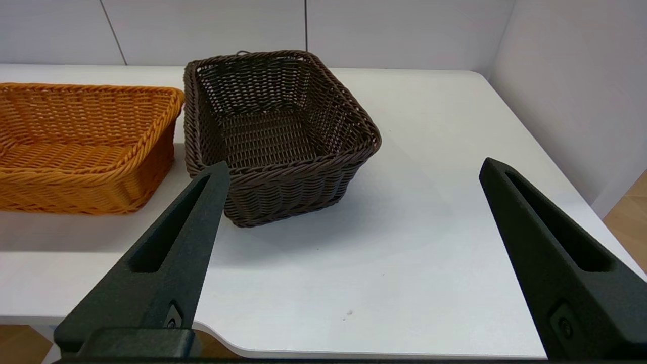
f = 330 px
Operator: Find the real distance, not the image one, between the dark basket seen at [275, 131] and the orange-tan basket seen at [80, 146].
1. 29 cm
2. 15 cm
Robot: 1
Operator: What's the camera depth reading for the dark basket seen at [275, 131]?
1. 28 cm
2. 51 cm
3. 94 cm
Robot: 2
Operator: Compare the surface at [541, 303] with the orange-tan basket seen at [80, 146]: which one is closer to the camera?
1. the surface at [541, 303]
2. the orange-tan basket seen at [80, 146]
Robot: 1
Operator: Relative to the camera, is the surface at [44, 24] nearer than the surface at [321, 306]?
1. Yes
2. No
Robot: 2
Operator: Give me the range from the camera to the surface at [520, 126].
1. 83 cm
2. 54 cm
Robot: 2
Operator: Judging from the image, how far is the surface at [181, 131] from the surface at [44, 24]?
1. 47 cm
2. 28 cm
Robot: 1
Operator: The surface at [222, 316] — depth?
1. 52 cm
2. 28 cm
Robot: 2
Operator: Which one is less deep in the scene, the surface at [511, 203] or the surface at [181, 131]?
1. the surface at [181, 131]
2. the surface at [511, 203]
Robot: 2
